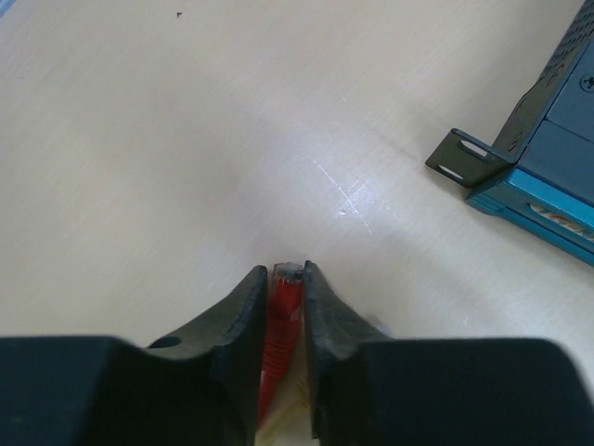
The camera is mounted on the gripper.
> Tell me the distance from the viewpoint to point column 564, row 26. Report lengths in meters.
approx. 0.146 meters
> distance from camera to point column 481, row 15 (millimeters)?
approx. 152 millimeters
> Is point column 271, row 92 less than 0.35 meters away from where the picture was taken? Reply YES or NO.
YES
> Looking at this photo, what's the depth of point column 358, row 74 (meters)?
approx. 0.158 meters
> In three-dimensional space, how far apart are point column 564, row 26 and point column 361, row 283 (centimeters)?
approx. 13.2 centimeters
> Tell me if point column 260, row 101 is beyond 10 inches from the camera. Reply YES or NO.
NO
